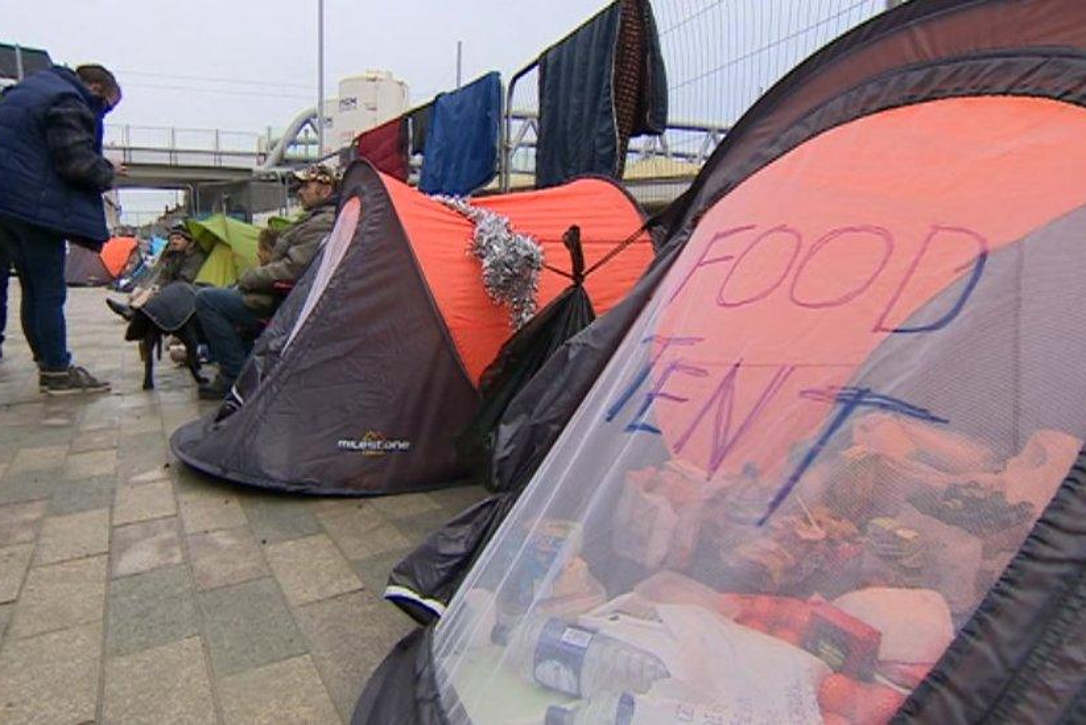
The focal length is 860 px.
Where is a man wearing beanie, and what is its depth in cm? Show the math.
Position in the image: (48, 200)
Edges: (45, 392), (48, 70)
Size in pixels = sqrt((48 - 45)^2 + (392 - 70)^2) = 322 px
True size ≈ 149.1 cm
Depth = focal length * true size / size in pixels = 860 * 149.1 / 322 = 398.2 cm
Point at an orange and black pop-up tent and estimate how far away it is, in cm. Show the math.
Position in the image: (397, 337)
Edges: (207, 472), (611, 182)
Size in pixels = sqrt((611 - 207)^2 + (472 - 182)^2) = 497 px
True size ≈ 168.0 cm
Depth = focal length * true size / size in pixels = 860 * 168.0 / 497 = 290.7 cm
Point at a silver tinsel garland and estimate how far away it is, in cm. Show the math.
Position in the image: (503, 259)
Edges: (458, 197), (533, 314)
Size in pixels = sqrt((533 - 458)^2 + (314 - 197)^2) = 139 px
True size ≈ 48.1 cm
Depth = focal length * true size / size in pixels = 860 * 48.1 / 139 = 297.6 cm
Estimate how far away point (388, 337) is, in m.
2.89
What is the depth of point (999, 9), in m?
1.54
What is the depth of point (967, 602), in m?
1.26
